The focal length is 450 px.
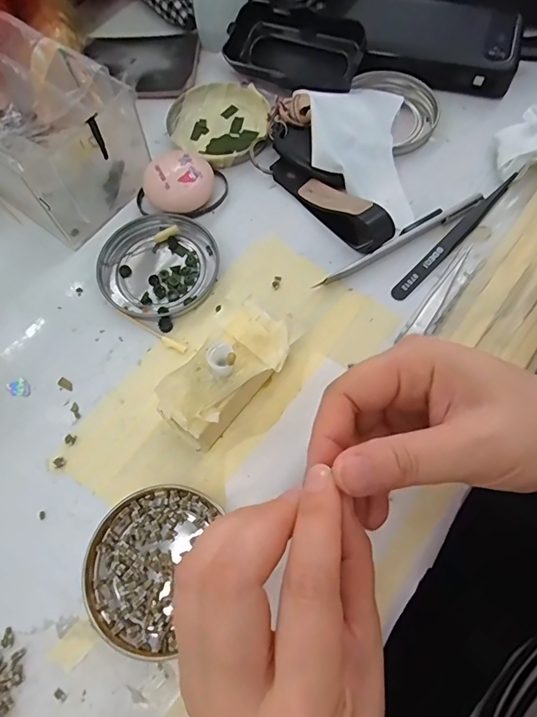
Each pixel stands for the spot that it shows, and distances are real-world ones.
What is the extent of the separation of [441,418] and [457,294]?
0.442ft

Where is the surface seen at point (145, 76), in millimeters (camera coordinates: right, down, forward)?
(-100, -230, 372)

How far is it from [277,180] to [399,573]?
0.894ft

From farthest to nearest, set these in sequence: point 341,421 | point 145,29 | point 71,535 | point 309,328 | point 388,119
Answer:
1. point 145,29
2. point 388,119
3. point 309,328
4. point 71,535
5. point 341,421

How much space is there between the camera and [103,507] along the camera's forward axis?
24.9 centimetres

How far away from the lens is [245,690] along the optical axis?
0.133 metres

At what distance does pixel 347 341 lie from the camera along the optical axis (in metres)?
0.284

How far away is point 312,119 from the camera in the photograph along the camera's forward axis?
1.054 ft

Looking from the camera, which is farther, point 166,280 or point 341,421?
point 166,280

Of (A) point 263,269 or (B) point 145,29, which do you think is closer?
(A) point 263,269

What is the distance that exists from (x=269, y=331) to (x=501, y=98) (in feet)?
0.937

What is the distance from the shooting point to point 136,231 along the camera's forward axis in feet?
1.053

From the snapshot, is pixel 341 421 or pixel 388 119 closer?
pixel 341 421

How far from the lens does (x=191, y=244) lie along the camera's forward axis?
1.037 ft

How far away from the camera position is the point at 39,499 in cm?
25.6

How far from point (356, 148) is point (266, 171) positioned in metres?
0.067

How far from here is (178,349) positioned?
11.24 inches

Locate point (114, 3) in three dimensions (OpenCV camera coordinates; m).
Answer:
(-0.141, -0.323, 0.416)

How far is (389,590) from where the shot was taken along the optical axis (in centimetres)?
25.5

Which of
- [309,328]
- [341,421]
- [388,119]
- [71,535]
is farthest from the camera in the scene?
[388,119]

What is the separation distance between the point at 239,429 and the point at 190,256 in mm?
127

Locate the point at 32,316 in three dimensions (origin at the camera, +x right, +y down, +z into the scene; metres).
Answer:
(-0.156, -0.027, 0.300)

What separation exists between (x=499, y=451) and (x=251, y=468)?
0.134 m
